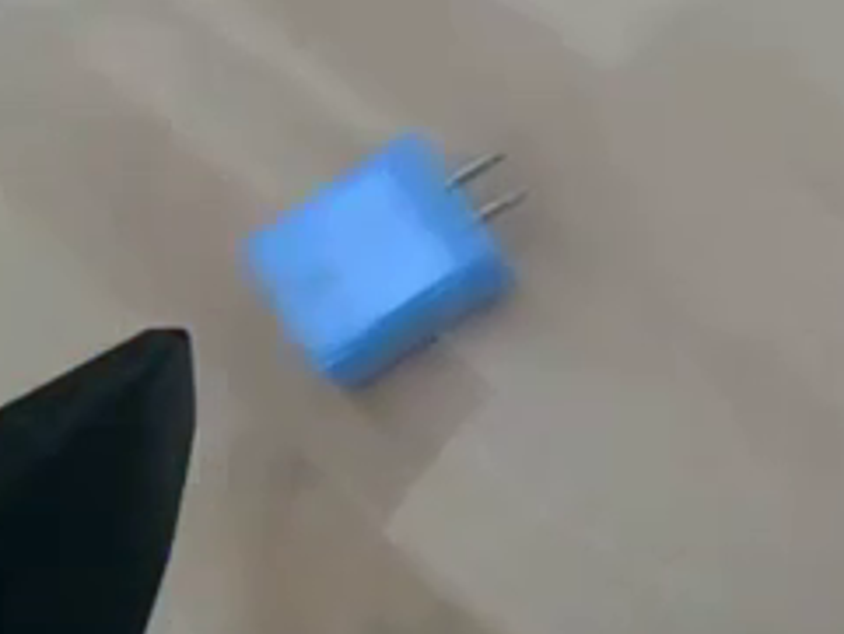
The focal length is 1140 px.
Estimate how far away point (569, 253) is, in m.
0.310
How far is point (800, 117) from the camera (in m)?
0.311
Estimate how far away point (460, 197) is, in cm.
32.3
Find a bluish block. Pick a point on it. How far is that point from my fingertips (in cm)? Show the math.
Where the fingertips would meet: pixel (556, 376), depth ≈ 10.9 cm
Bluish block: pixel (376, 260), depth ≈ 29.2 cm
Forward = object depth − fingertip depth = 29.2 − 10.9 = 18.3 cm
Right of the fingertips ≈ -2.8 cm
Down from the fingertips ≈ 0.1 cm
Total distance = √(forward² + right² + down²) = √(18.3² + (-2.8)² + 0.1²) = 18.5 cm
